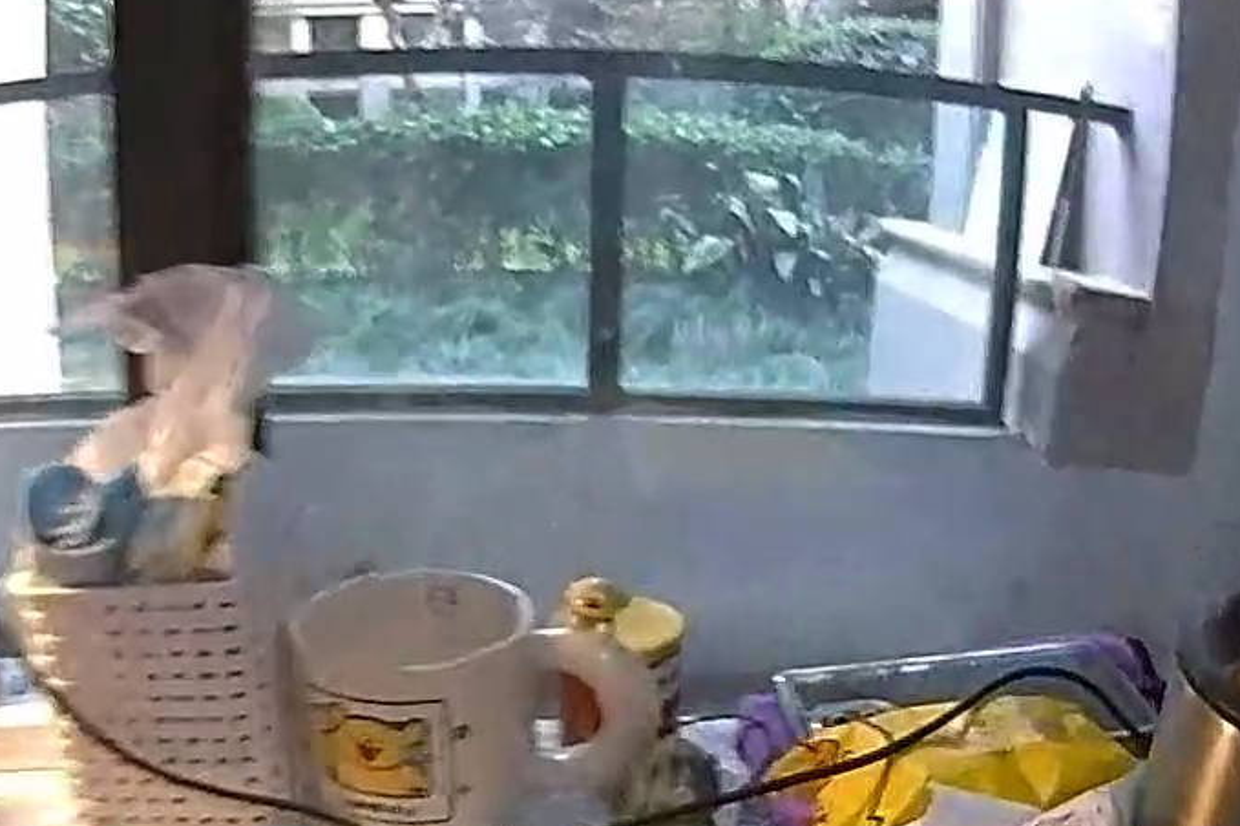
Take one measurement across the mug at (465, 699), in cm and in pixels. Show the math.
Actual span: about 13.3 cm
Edges: (306, 727), (646, 669)
Span in pixels = sqrt((646 - 306)^2 + (727 - 669)^2) = 345 px
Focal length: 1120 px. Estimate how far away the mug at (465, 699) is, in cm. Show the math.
Distance from the camera = focal length * actual span / span in pixels = 1120 * 13.3 / 345 = 43.2 cm
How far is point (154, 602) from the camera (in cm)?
39.5
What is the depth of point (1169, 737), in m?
0.237
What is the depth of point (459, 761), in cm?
41.9
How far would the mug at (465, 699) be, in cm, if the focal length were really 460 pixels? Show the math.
Distance from the camera = focal length * actual span / span in pixels = 460 * 13.3 / 345 = 17.7 cm
